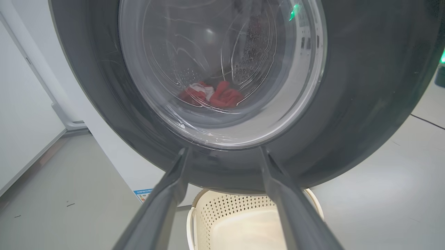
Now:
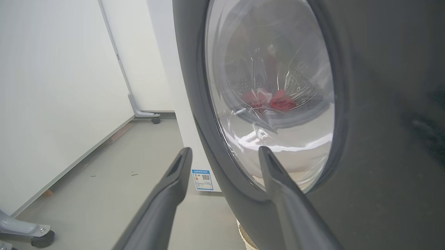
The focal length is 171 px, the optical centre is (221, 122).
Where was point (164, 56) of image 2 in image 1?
[48, 56]
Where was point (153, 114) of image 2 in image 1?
hidden
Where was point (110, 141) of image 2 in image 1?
[38, 165]
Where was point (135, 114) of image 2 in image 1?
[67, 127]
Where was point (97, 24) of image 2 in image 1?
out of view
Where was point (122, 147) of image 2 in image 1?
[54, 171]
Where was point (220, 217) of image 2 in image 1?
[177, 237]
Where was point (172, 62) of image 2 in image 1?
[63, 63]
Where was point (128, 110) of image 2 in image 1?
[56, 124]
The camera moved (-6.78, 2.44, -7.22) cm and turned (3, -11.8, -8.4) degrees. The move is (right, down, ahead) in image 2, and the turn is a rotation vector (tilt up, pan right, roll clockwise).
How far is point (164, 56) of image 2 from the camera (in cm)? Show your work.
In image 1: (48, 56)
Lens distortion: too large to triangulate
Depth ≈ 38.0 cm
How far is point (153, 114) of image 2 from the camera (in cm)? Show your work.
In image 1: hidden, so can't triangulate
Depth ≈ 117.9 cm
